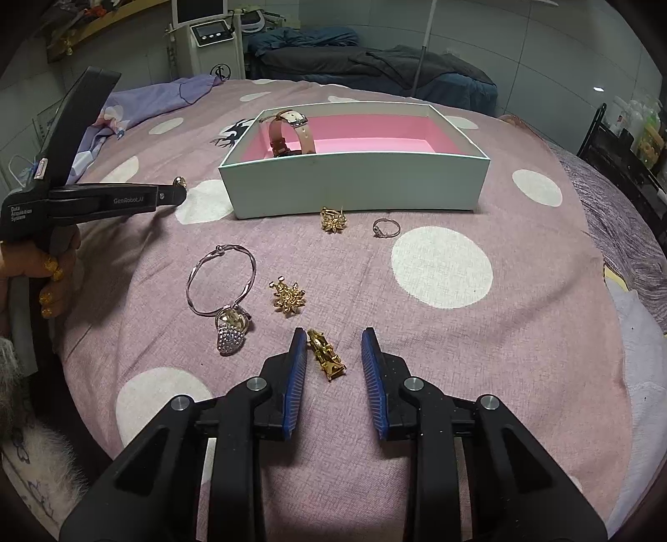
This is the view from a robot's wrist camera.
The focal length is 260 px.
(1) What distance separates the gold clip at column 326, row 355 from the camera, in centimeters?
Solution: about 11.5 centimeters
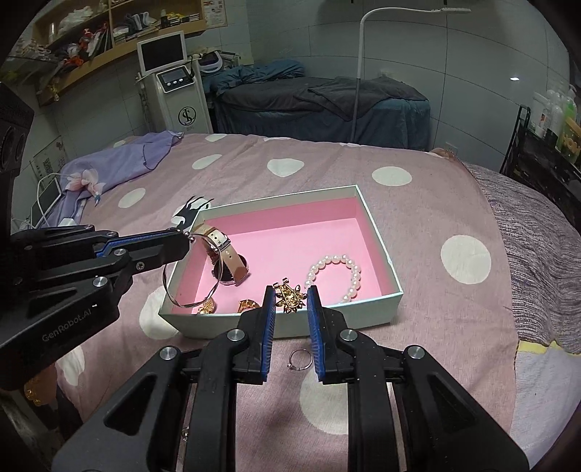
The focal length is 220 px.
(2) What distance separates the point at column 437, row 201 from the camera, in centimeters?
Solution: about 26.9 centimeters
